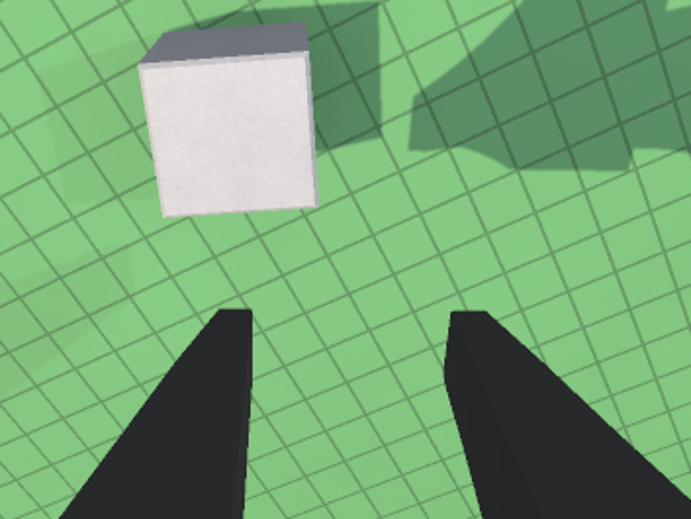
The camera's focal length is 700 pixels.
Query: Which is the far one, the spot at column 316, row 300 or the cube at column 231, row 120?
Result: the spot at column 316, row 300
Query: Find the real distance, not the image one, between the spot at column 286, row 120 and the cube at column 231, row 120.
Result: 0.010 m
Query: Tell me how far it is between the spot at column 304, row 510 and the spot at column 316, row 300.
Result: 0.075 m
